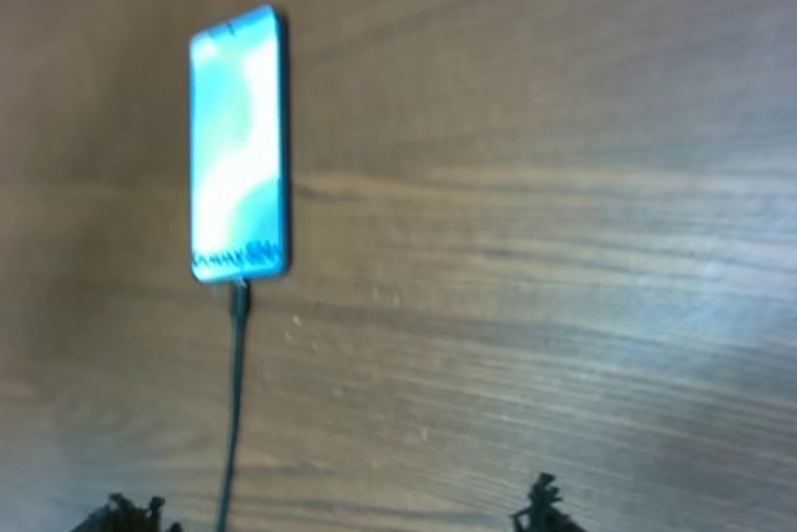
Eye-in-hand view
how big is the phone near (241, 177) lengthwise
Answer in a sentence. It comes to about 16.1 centimetres.
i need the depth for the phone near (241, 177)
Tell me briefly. Somewhere near 37.8 centimetres.
